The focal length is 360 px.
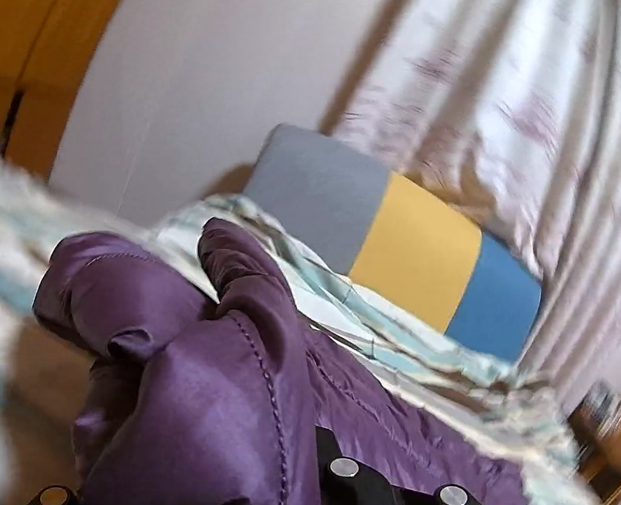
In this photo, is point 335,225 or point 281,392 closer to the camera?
point 281,392

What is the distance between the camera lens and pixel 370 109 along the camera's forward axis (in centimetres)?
120.7

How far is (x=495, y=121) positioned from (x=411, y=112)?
30.9 centimetres

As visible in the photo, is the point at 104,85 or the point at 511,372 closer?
the point at 511,372

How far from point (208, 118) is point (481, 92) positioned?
101.6cm

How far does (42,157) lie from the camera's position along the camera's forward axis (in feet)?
4.065

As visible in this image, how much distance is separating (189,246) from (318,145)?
62.9 cm

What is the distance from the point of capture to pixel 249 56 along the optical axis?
124.9cm

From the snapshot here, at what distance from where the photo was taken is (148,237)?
498 mm

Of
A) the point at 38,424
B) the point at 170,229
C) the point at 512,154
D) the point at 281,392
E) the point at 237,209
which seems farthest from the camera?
the point at 512,154

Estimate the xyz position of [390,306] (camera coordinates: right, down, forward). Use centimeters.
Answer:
(24.0, 15.3, 104.4)

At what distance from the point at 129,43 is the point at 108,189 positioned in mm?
671

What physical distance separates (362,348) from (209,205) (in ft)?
1.867

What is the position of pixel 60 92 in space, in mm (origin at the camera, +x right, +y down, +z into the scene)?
(-996, -738, 1149)

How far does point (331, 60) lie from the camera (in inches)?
49.02

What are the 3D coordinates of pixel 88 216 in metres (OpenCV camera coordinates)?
(-0.316, -0.064, 0.452)

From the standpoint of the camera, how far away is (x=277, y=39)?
123.3 cm

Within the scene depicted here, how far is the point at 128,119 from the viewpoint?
129.9cm

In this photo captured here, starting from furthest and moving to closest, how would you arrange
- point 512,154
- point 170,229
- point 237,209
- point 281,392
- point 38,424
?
point 512,154, point 237,209, point 170,229, point 38,424, point 281,392

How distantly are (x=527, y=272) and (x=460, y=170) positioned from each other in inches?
18.13

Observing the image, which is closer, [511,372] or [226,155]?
[511,372]

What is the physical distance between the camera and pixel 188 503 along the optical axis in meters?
0.053

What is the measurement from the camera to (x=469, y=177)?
1.167 meters
